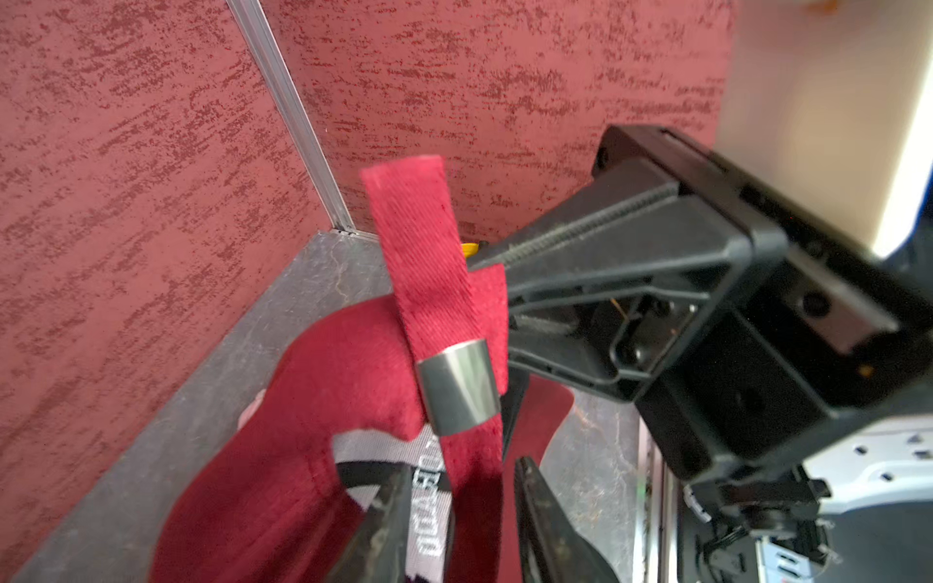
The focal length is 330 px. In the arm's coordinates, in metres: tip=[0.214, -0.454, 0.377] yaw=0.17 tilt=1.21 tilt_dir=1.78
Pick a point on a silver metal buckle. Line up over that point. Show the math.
Silver metal buckle: pixel (457, 387)
Spot straight below the gripper: (463, 474)
Gap right in the image: about 0.002 m
Gap up in the image: about 0.010 m
Image right, in the arm's axes = (cos(yaw), sin(yaw)) = (cos(0.17), sin(0.17)) = (0.986, 0.169)
Image up, in the arm's axes = (-sin(yaw), cos(yaw)) = (-0.169, 0.986)
Move = gap right * image right + gap up * image up = 0.002 * (0.986, 0.169) + 0.010 * (-0.169, 0.986) = (0.000, 0.010) m
New position = tip + move = (0.214, -0.454) + (0.000, 0.010) = (0.214, -0.444) m
Distance to move = sqrt(0.000^2 + 0.010^2) = 0.010 m
Lined up before moving (within 0.02 m)? 0.010 < 0.02, so yes
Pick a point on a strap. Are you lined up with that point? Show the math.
Strap: pixel (419, 243)
Spot straight below the gripper: (463, 474)
Gap right in the image: about -0.004 m
Gap up in the image: about 0.031 m
Image right, in the arm's axes = (cos(yaw), sin(yaw)) = (cos(0.17), sin(0.17)) = (0.986, 0.169)
Image up, in the arm's axes = (-sin(yaw), cos(yaw)) = (-0.169, 0.986)
Move = gap right * image right + gap up * image up = -0.004 * (0.986, 0.169) + 0.031 * (-0.169, 0.986) = (-0.009, 0.030) m
New position = tip + move = (0.214, -0.454) + (-0.009, 0.030) = (0.205, -0.424) m
Distance to move = sqrt((-0.009)^2 + 0.030^2) = 0.031 m
Lined up (within 0.02 m)? 0.031 >= 0.02, so no
